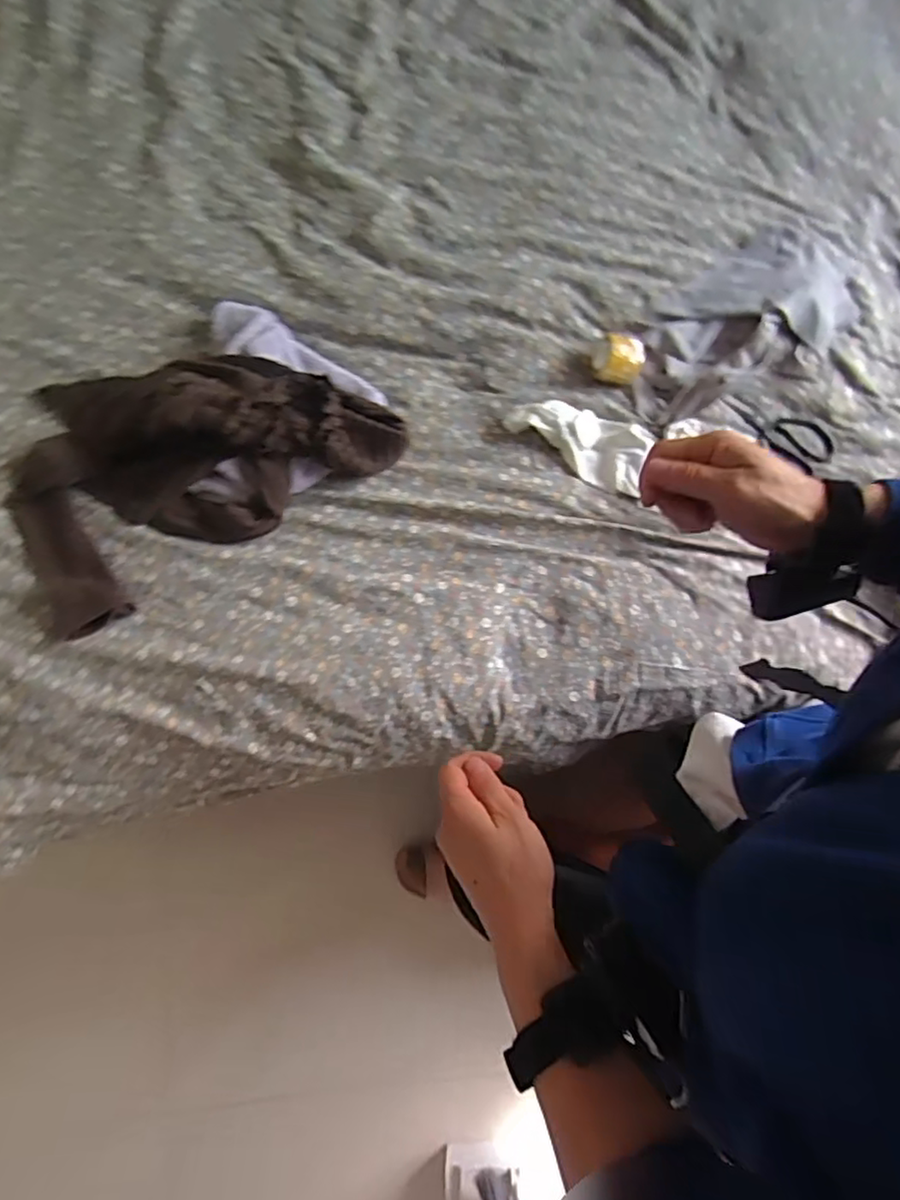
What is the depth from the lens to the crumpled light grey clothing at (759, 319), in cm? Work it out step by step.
Opposite edges: (633, 385), (848, 282)
True span parallel to the image plane ≈ 35.0 cm
Apparent span = sqrt((848 - 633)^2 + (385 - 282)^2) = 238 px
Focal length ≈ 630 px
Distance = focal length * true span / apparent span = 630 * 35.0 / 238 = 92.6 cm
